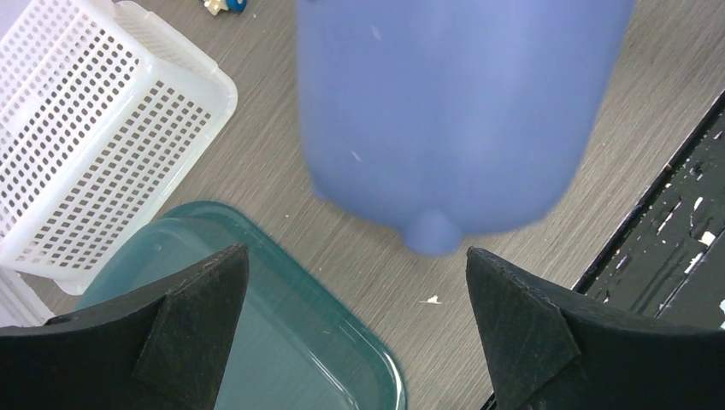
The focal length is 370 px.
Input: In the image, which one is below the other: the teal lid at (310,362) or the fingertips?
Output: In the image, the teal lid at (310,362) is below the fingertips.
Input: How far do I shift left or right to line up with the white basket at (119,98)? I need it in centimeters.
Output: 24.4 cm to the left, more or less.
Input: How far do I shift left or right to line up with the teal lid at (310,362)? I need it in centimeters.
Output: 4.3 cm to the left, more or less.
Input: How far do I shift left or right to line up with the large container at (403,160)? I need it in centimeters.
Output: 2.7 cm to the right, more or less.
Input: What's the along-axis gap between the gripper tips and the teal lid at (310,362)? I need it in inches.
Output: Roughly 0.8 in.
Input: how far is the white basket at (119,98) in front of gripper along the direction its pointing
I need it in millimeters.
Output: 241 mm along the approach axis.
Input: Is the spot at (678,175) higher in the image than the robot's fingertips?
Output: Yes.
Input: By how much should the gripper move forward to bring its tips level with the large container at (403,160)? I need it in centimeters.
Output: 7.5 cm in the pointing direction.
